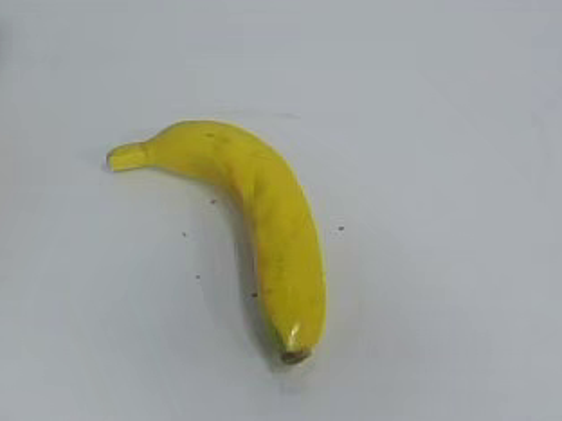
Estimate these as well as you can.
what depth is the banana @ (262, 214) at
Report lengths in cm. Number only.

48.0

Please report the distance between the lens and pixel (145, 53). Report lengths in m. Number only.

0.651

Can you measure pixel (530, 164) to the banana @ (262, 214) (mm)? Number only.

175

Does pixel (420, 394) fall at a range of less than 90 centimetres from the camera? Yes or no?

yes

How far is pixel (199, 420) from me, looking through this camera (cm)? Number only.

41.2

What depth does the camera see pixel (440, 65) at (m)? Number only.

0.640

